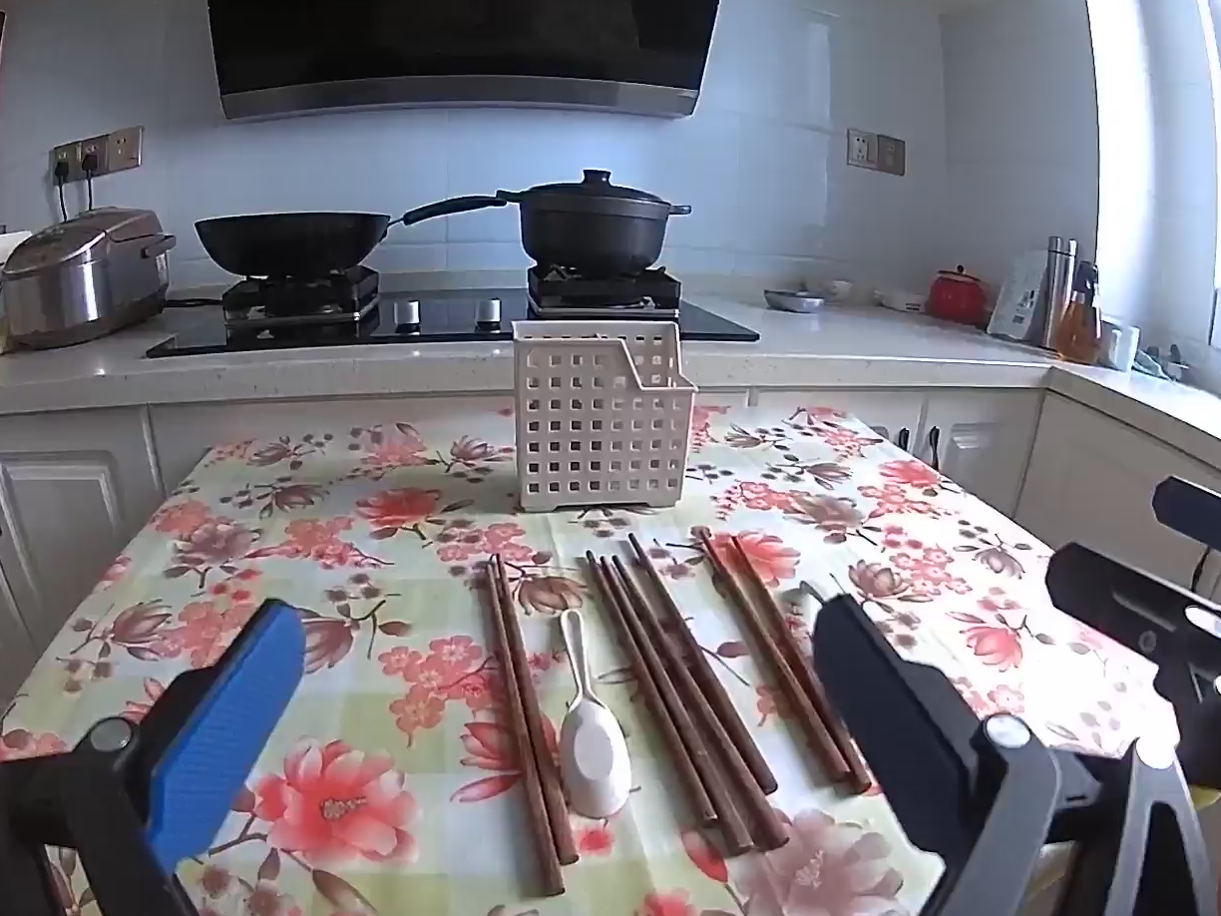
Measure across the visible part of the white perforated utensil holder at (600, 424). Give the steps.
Real size ~ 14.5 cm
Edge pixels: (515, 417), (691, 413)
Size in the image = sqrt((691 - 515)**2 + (417 - 413)**2) = 176 px
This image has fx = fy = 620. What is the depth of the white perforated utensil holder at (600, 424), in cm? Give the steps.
Distance from the camera = focal length * real size / size in the image = 620 * 14.5 / 176 = 51.1 cm
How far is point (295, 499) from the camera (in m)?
0.53
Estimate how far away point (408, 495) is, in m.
0.55
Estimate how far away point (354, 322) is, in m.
0.83
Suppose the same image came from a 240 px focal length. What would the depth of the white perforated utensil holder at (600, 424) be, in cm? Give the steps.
Distance from the camera = focal length * real size / size in the image = 240 * 14.5 / 176 = 19.8 cm
